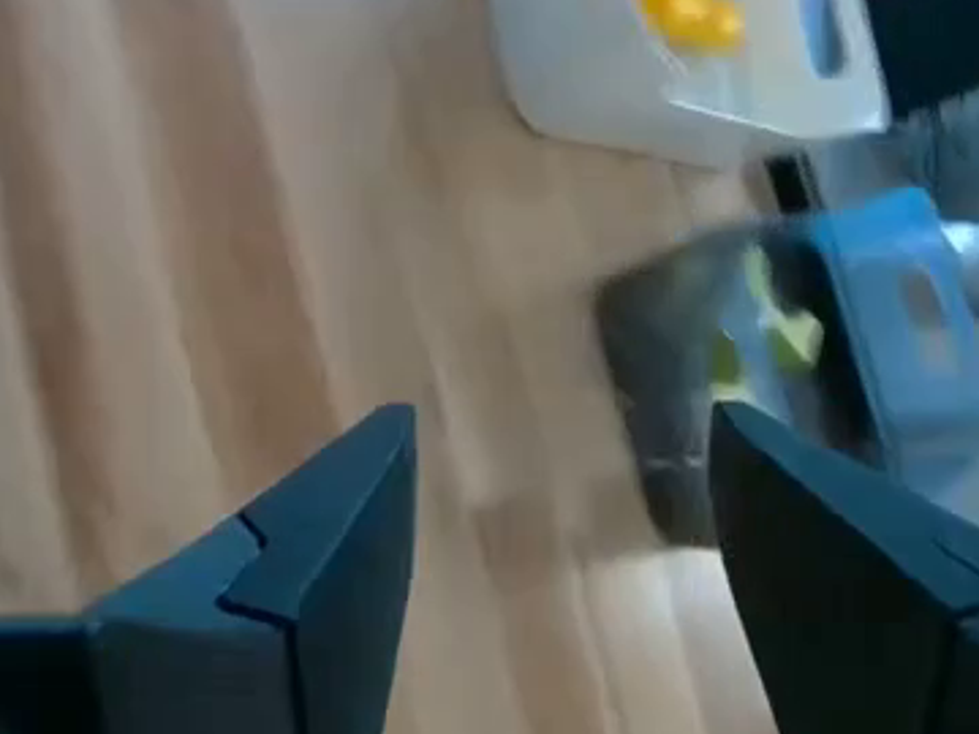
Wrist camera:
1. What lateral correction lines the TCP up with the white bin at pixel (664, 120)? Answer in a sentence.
The sideways correction needed to align the end effector with the white bin is 6.2 cm right.
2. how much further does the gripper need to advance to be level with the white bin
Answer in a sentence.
The approach-axis offset between the TCP and the white bin is 27.9 cm.
